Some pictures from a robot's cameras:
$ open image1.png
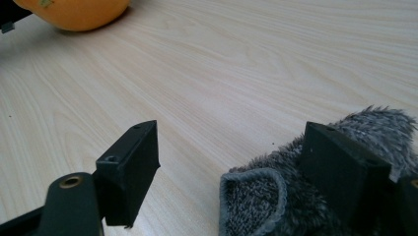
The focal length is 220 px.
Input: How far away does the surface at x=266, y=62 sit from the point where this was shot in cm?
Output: 20.2 cm
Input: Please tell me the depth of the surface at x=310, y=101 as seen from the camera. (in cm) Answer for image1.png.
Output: 16.4 cm
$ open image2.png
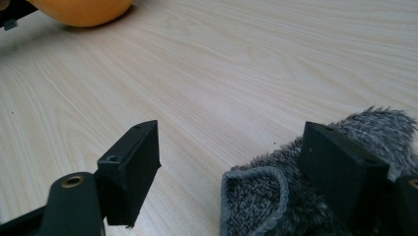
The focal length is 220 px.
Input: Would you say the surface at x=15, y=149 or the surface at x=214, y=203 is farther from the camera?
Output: The surface at x=15, y=149
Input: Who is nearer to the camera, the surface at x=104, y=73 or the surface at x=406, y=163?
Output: The surface at x=406, y=163
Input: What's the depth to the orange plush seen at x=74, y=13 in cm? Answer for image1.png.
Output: 28.4 cm
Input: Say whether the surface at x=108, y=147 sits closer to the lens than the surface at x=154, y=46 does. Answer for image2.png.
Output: Yes
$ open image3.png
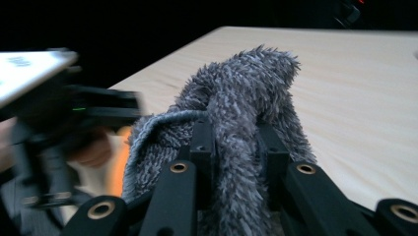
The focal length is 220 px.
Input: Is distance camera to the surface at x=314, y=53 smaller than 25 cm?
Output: No
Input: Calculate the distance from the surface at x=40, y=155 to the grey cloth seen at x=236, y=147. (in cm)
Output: 18.0 cm
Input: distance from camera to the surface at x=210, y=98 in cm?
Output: 10.6 cm
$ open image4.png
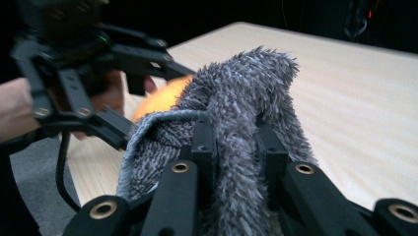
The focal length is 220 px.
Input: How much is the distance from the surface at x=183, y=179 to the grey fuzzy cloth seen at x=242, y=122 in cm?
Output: 3.3 cm
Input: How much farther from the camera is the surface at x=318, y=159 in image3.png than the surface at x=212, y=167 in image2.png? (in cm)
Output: 8.6 cm
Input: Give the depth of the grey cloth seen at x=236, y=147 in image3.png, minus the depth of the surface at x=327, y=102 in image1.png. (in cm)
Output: -8.0 cm
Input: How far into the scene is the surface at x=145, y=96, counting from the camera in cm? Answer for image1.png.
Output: 20.8 cm
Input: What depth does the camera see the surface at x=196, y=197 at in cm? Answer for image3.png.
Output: 5.9 cm
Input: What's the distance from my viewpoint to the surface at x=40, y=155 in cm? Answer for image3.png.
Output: 17.7 cm
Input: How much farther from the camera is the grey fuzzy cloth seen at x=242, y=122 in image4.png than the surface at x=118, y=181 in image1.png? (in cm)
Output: 2.0 cm
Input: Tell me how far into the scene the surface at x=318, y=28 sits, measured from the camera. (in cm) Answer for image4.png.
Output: 153.6 cm
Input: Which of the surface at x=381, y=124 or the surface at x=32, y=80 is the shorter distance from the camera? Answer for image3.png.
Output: The surface at x=32, y=80
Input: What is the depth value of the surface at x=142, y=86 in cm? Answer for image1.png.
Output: 21.8 cm
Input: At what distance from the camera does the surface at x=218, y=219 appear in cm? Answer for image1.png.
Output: 12.5 cm
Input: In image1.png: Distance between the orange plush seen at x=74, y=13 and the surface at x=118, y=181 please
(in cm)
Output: 31.1 cm
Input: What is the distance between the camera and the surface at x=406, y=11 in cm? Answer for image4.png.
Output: 139.3 cm
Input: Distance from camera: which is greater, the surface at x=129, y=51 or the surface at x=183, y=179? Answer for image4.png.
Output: The surface at x=129, y=51
